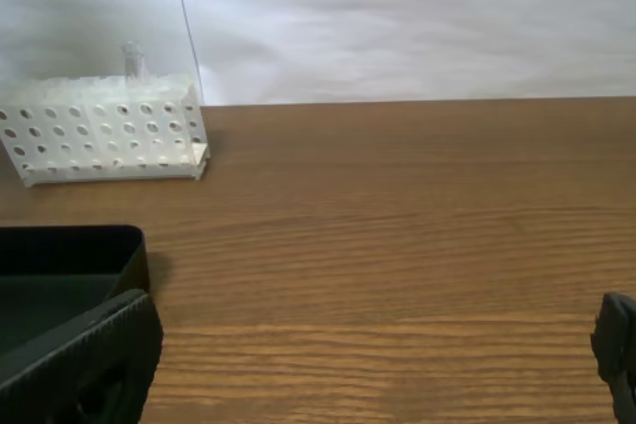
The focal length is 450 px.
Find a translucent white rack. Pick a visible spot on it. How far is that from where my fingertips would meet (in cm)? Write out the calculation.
Where the fingertips would meet: at (376, 319), depth: about 9.9 cm
Translucent white rack: at (109, 127), depth: about 44.2 cm
Ahead = object depth - fingertip depth = 44.2 - 9.9 = 34.3 cm
Right of the fingertips: about -26.2 cm
Down from the fingertips: about -8.3 cm
Total distance = sqrt(ahead^2 + right^2 + down^2) = sqrt(34.3^2 + (-26.2)^2 + (-8.3)^2) = 44.0 cm
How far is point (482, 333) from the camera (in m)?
0.30
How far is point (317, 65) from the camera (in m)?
0.61
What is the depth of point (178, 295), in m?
0.33
